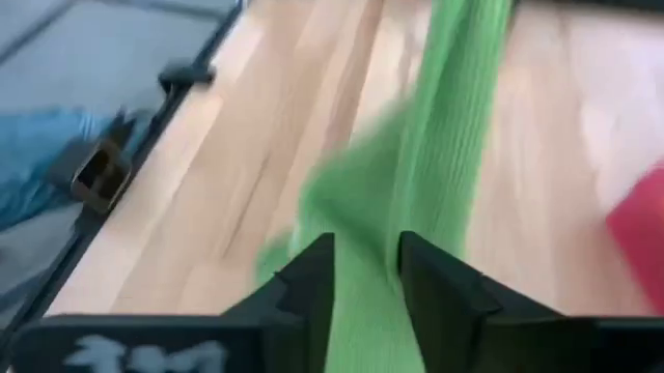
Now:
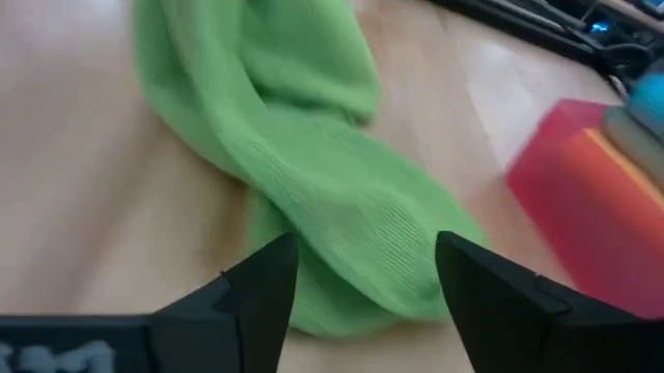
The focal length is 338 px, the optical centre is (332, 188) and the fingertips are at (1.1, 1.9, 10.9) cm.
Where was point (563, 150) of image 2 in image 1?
[657, 211]
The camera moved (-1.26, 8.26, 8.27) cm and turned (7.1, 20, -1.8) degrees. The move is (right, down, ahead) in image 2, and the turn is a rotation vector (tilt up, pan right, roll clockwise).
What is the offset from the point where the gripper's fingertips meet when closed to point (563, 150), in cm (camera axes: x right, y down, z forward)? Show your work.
In image 1: (657, 211)
Lens distortion: small
With the camera's turn undone = (657, 211) rotated by (-7.1, -20, 1.8) degrees = (483, 251)
Disparity in y = 251 - 150 = 101 px
Pixels from centre = 251 - 188 = 63 px
Depth = (focal length * move down - pixels from centre * move ahead) / disparity = (338 * 8.26 - 63 * 8.27) / 101 = (2791.88 - 521.01) / 101 = 2270.87 / 101 = 22.5 cm
Right of the camera: about 15.6 cm
Down from the camera: about -2.6 cm
Offset = (right, down, depth) - fingertips = (15.6, -2.6, 22.5) - (1.1, 1.9, 10.9) = (14.5, -4.5, 11.6) cm
Between the fingers? no
